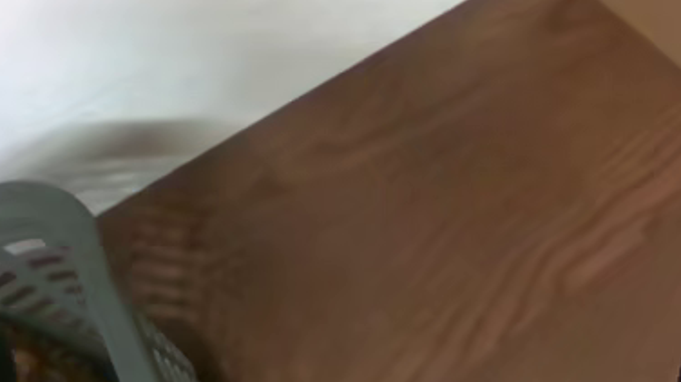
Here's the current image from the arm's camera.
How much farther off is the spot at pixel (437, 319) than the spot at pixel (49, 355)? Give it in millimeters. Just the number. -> 108
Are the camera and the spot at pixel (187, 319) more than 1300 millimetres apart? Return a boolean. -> False
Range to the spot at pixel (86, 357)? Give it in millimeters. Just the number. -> 510
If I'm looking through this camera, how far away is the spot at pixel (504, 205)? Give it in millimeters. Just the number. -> 601
